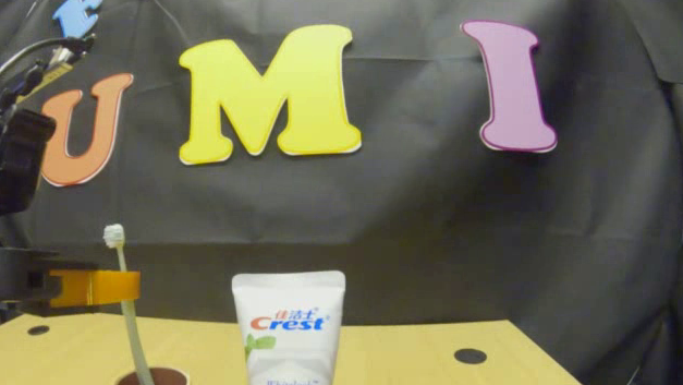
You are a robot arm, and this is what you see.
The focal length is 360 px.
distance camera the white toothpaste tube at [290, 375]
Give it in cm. 10.2
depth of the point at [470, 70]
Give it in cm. 58.4
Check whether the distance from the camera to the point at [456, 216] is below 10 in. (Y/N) N
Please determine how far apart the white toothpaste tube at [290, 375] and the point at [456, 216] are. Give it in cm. 54.0
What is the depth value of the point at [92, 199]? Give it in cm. 64.5
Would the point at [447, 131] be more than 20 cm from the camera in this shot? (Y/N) Y
